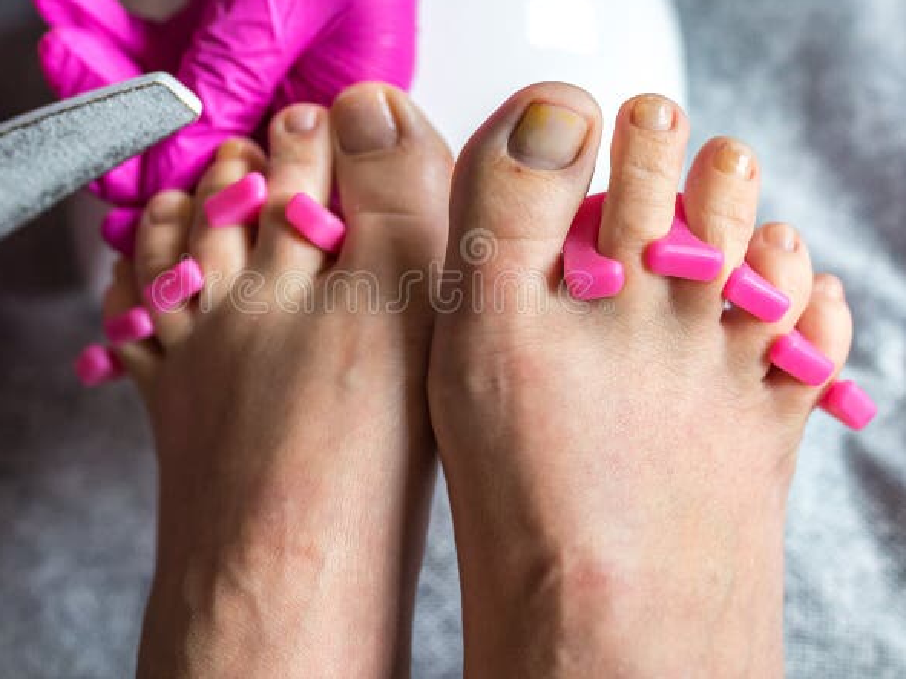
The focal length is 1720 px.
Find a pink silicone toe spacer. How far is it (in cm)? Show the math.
Pixel: (587, 258)
Edges: (584, 200), (595, 299)
Apparent size = sqrt((595 - 584)^2 + (299 - 200)^2) = 100 px
Real size ≈ 1.9 cm
Distance = focal length * real size / apparent size = 1720 * 1.9 / 100 = 32.7 cm
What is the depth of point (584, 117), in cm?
31.6
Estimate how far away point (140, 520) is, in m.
0.406
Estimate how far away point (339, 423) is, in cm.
33.4
